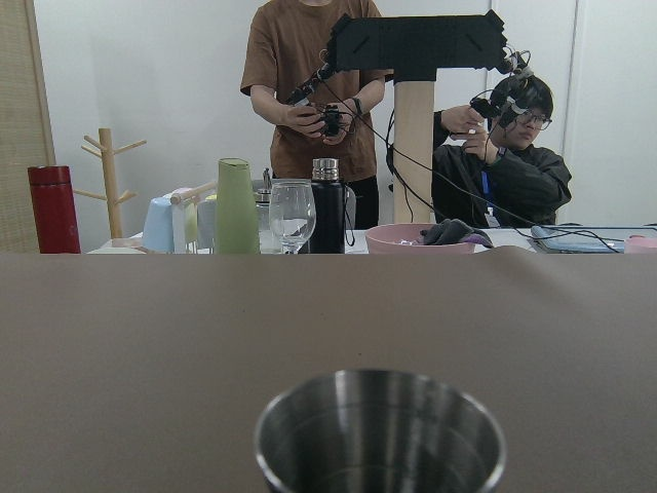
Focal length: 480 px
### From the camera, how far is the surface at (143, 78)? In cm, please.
247.0 cm

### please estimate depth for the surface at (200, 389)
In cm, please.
33.2 cm

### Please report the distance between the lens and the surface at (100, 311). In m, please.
0.477 m

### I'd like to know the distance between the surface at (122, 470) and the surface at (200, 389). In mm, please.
84 mm

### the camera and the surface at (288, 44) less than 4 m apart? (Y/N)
Y

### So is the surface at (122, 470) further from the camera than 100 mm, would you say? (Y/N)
Y

